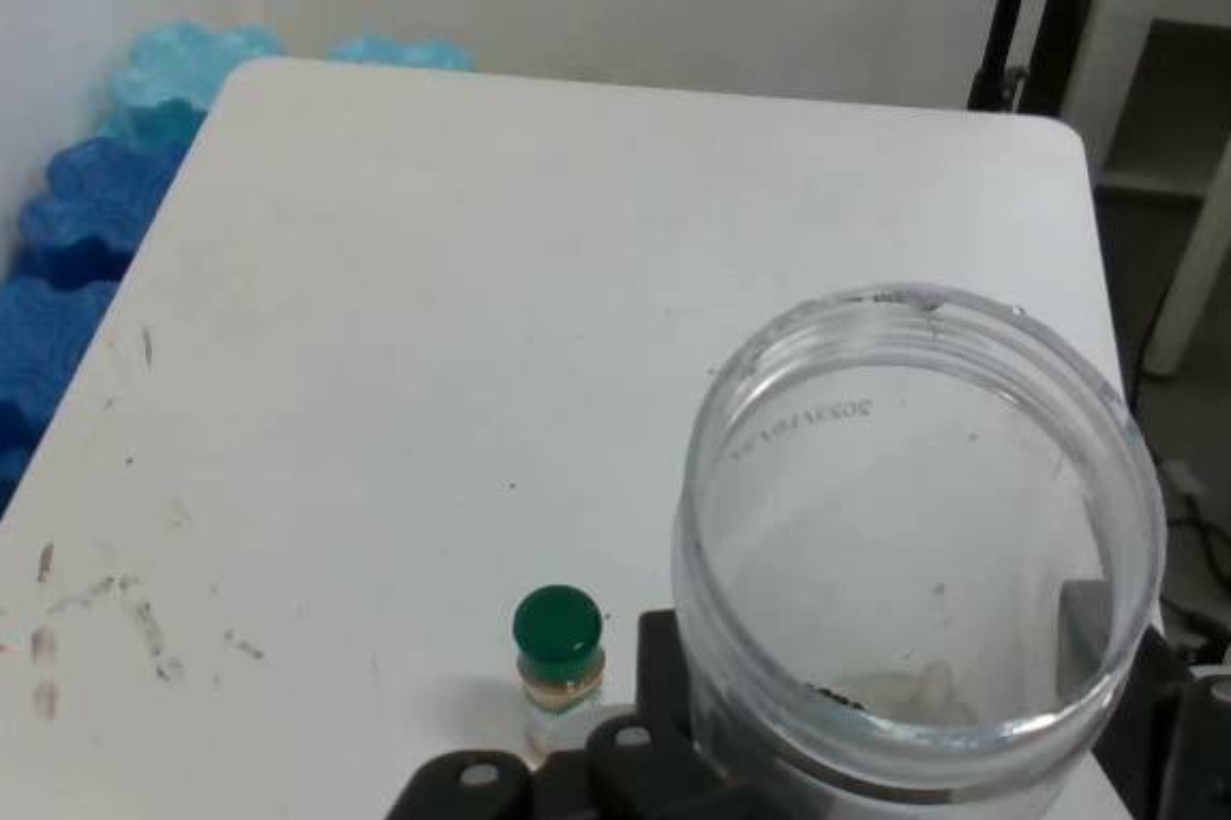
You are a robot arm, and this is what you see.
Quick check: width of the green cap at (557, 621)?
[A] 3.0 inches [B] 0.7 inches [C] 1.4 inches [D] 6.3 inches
C
